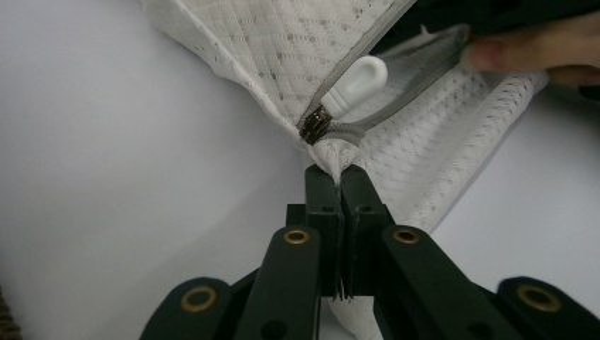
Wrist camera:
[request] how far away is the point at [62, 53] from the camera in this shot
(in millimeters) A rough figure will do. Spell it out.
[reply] One hundred fifty-six millimetres
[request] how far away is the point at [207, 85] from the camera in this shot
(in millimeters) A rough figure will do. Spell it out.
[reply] One hundred fifty-two millimetres
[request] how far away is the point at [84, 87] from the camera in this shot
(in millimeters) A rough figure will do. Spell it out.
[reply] One hundred forty-five millimetres
